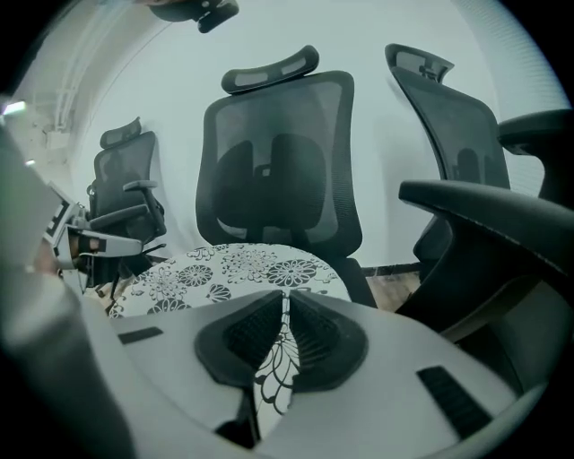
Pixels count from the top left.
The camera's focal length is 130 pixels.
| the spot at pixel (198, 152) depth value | 58 centimeters |
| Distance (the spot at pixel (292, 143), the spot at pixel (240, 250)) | 29 centimeters |
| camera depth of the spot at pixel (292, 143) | 30 centimeters |
